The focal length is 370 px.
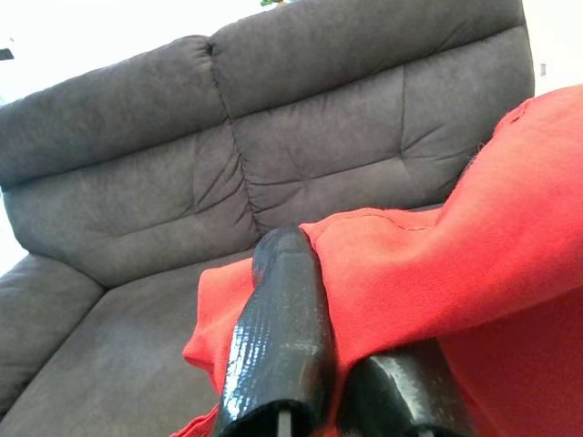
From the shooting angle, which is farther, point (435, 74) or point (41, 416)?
point (435, 74)

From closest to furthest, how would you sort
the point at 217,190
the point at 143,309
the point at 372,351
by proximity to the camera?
the point at 372,351 < the point at 143,309 < the point at 217,190

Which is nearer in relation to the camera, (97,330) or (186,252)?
(97,330)

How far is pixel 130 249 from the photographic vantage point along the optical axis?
0.95 m

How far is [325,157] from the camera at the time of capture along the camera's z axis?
87.4cm

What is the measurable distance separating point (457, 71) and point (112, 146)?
83.8cm

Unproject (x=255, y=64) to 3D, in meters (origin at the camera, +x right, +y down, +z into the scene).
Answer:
(-0.088, -0.349, 0.841)

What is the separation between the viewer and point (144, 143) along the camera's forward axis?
0.93 m

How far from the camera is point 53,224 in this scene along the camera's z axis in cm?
95.8

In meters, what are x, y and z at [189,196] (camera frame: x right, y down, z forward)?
(-0.265, -0.053, 0.931)

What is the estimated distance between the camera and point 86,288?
955 mm

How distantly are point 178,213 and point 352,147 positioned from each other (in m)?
0.46

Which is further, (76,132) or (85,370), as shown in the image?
(76,132)

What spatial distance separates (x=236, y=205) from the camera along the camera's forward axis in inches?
36.81

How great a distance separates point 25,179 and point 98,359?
0.57 meters

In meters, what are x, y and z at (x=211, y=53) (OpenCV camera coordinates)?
(-0.196, -0.389, 0.873)

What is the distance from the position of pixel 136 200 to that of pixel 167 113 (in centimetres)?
23.4

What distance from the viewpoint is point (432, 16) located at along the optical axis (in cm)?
78.8

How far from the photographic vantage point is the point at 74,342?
0.80 metres

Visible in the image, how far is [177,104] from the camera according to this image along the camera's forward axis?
34.77 inches

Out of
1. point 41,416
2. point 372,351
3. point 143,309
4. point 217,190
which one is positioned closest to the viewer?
point 372,351

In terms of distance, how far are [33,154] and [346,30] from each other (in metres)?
0.82

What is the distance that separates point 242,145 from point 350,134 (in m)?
0.26
